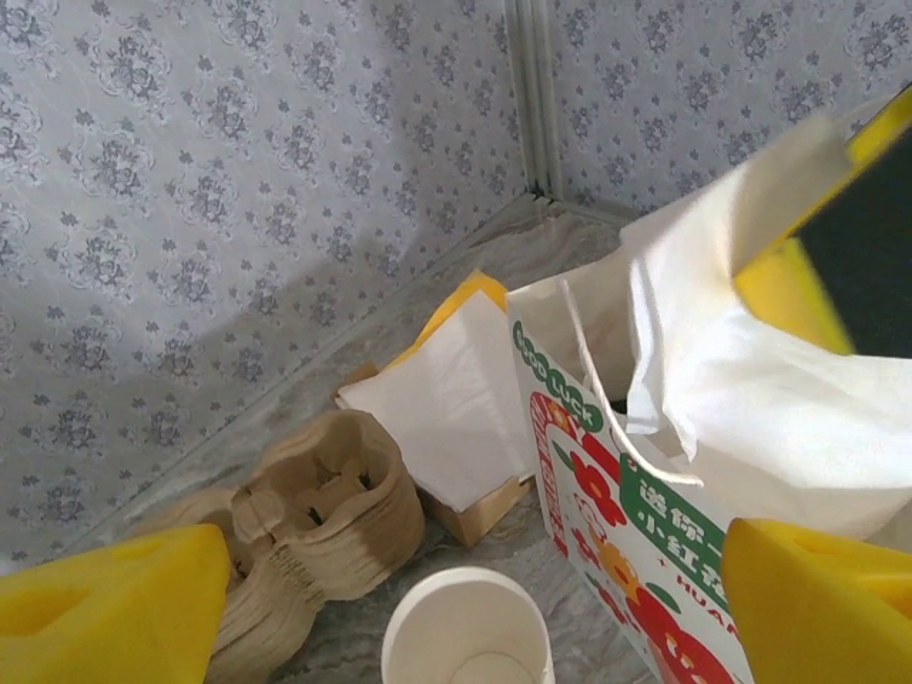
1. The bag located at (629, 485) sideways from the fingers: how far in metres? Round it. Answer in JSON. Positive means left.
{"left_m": -0.07}
